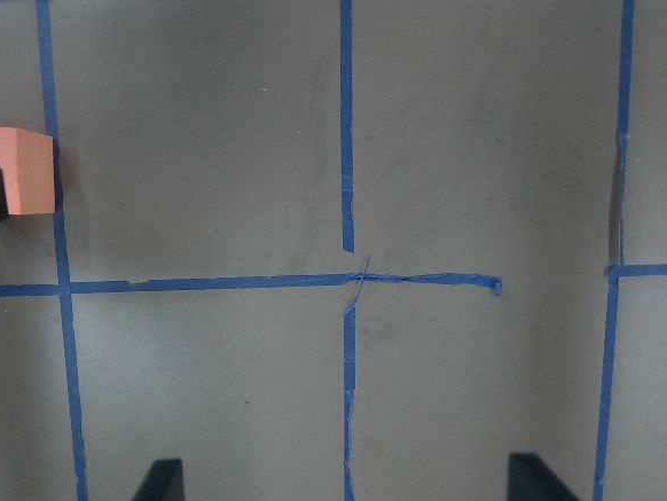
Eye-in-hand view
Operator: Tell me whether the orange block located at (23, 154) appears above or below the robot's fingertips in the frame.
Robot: In the frame, the orange block located at (23, 154) is above the robot's fingertips.
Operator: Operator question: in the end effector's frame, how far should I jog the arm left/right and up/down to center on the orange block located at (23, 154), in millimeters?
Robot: Move 219 millimeters to the left and 123 millimeters up.
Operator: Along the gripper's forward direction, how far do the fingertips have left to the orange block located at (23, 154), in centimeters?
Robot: 24.0 centimeters from the fingertips.
